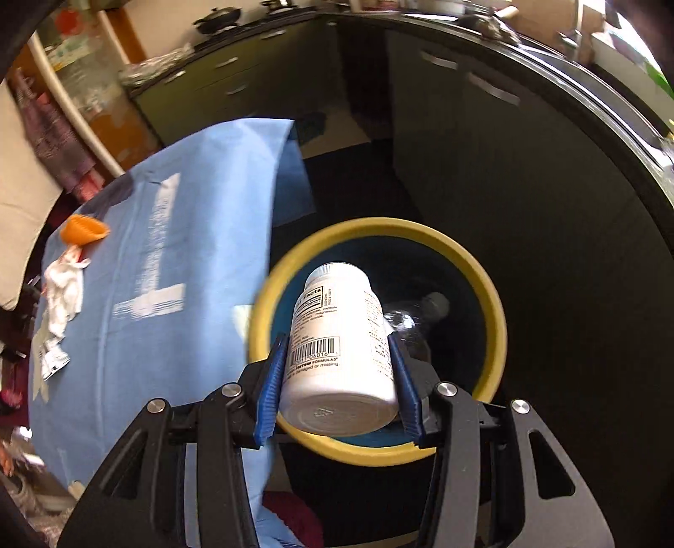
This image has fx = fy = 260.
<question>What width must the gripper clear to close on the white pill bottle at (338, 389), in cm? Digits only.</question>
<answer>4.0</answer>
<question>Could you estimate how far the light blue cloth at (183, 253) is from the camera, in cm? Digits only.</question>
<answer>22.8</answer>
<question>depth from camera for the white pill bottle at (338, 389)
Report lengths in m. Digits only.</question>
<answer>0.079</answer>
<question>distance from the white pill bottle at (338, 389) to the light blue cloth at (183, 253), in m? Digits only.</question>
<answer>0.222</answer>
